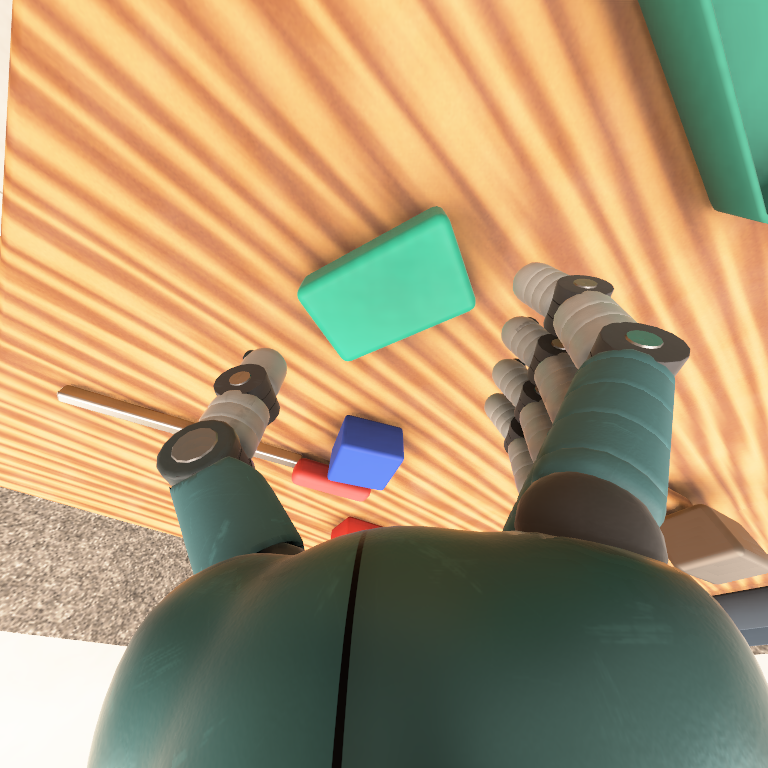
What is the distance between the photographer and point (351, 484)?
299mm

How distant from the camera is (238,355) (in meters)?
0.246

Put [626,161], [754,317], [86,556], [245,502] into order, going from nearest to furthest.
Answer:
[245,502] → [626,161] → [754,317] → [86,556]

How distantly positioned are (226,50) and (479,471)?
381 millimetres

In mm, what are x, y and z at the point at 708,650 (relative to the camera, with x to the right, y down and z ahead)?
(30, 24, 27)

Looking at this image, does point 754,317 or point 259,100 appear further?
point 754,317

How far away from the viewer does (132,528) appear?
196.7cm

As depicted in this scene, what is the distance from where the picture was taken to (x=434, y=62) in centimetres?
13.8

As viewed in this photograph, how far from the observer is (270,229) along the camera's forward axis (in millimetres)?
184

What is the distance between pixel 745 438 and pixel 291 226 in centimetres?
47.2

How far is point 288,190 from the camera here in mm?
171

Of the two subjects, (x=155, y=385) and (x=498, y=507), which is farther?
(x=498, y=507)

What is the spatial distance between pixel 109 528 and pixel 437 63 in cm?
270.2

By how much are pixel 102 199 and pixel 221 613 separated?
0.790 feet

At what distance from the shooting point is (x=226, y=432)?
97 millimetres

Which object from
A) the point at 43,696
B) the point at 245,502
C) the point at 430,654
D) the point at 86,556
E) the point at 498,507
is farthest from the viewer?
the point at 86,556

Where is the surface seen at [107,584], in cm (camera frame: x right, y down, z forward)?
(-161.9, 117.4, 175.3)

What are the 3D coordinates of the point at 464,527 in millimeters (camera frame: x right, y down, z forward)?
(120, 214, 447)

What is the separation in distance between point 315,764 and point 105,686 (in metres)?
2.599

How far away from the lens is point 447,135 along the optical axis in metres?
0.155

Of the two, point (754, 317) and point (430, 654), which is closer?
point (430, 654)

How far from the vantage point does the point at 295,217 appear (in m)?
0.180

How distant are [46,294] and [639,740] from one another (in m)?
0.335
